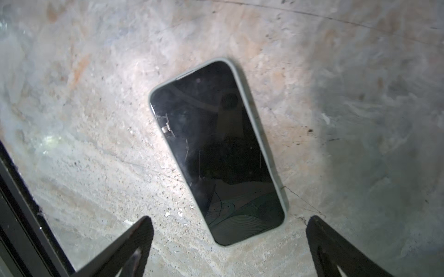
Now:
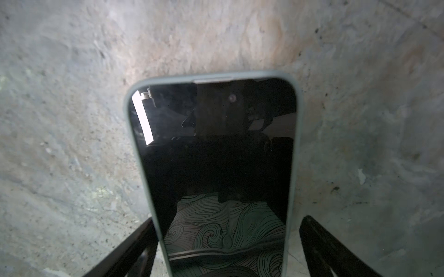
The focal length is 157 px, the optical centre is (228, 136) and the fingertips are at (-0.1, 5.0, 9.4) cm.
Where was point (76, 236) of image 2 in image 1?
[144, 191]
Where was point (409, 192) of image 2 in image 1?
[368, 125]
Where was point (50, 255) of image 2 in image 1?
[129, 209]
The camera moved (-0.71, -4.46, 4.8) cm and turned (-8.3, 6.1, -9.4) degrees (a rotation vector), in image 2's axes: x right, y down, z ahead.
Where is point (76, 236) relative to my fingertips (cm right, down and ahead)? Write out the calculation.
Match in image 1: (144, 191)
Lens distortion: small
With the camera's turn undone = (144, 191) rotated by (8.3, -6.1, 9.4) degrees = (118, 153)
Shift in y = 153 - 236 = -83 px
Pixels from centre = 153 - 136 = 17 px
Depth = (focal length * move down - pixels from centre * move ahead) / shift = (157 * (-4.46) - 17 * 4.8) / (-83) = (-700.22 - 81.6) / (-83) = -781.82 / (-83) = 9.4 cm
Right of the camera ~ -9.2 cm
Down from the camera ~ 5.7 cm
From the fingertips = (right, down, depth) - fingertips = (-9.2, 5.7, 9.4) - (-0.1, 5.0, 9.4) = (-9.1, 0.7, 0.0) cm
Between the fingers? no
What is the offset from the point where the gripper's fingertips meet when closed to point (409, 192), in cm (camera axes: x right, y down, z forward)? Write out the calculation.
Match in image 1: (368, 125)
Lens distortion: small
With the camera's turn undone = (368, 125) rotated by (8.3, -6.1, 9.4) degrees = (343, 124)
Shift in y = 124 - 192 = -68 px
Pixels from centre = 124 - 136 = -12 px
Depth = (focal length * move down - pixels from centre * move ahead) / shift = (157 * (-4.46) - (-12) * 4.8) / (-68) = (-700.22 - (-57.6)) / (-68) = -642.62 / (-68) = 9.5 cm
Right of the camera ~ 11.1 cm
Down from the camera ~ 3.2 cm
From the fingertips = (right, down, depth) - fingertips = (11.1, 3.2, 9.5) - (-0.1, 5.0, 9.4) = (11.2, -1.8, 0.1) cm
Between the fingers? no
